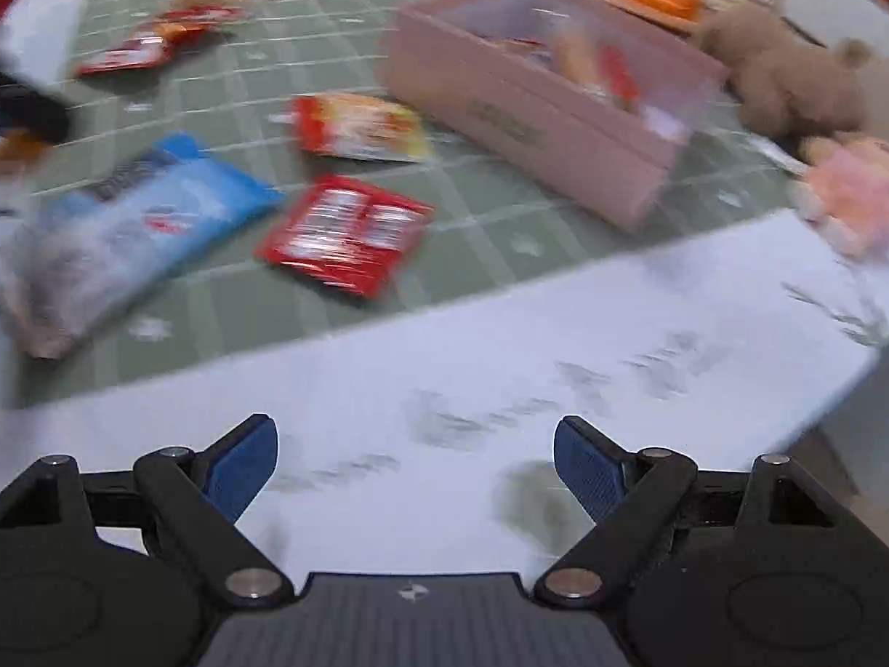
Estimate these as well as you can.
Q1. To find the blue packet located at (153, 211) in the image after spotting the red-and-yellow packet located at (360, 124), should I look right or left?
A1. Left.

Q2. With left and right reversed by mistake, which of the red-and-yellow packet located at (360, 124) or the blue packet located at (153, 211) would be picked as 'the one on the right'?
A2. The blue packet.

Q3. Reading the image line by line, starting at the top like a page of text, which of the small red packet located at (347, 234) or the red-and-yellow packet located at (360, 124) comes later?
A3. The small red packet.

